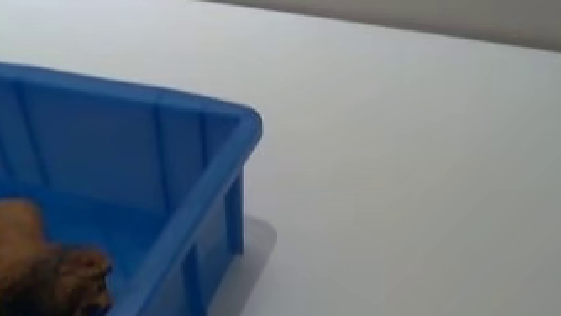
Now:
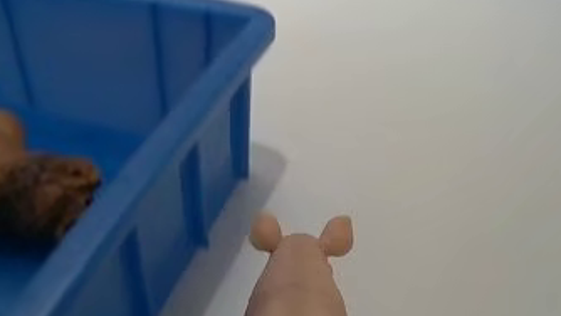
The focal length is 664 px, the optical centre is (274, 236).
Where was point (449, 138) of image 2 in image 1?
[426, 205]
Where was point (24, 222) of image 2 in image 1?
[45, 306]
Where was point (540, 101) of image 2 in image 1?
[511, 165]
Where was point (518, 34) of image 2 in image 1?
[492, 96]
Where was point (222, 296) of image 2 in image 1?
out of view
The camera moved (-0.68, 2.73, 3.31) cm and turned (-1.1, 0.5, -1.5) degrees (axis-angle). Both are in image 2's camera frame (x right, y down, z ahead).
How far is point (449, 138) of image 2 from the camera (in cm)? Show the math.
Match in image 1: (426, 205)
Lens distortion: small
Corrected for the turn = (426, 205) rotated by (1.1, -0.5, 1.5) degrees = (421, 196)
Parallax in y = 196 - 138 = 58 px
Pixels from centre = 196 - 236 = -40 px
Depth = (focal length * move down - pixels from centre * move ahead) / parallax = (664 * 2.73 - (-40) * 3.31) / 58 = (1812.72 - (-132.4)) / 58 = 1945.12 / 58 = 33.5 cm
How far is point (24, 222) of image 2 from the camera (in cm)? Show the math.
Match in image 1: (45, 306)
Lens distortion: small
Corrected for the turn = (45, 306) rotated by (1.1, -0.5, 1.5) degrees = (37, 287)
Parallax in y = 287 - 222 = 65 px
Pixels from centre = 287 - 236 = 51 px
Depth = (focal length * move down - pixels from centre * move ahead) / parallax = (664 * 2.73 - 51 * 3.31) / 65 = (1812.72 - 168.81) / 65 = 1643.91 / 65 = 25.3 cm
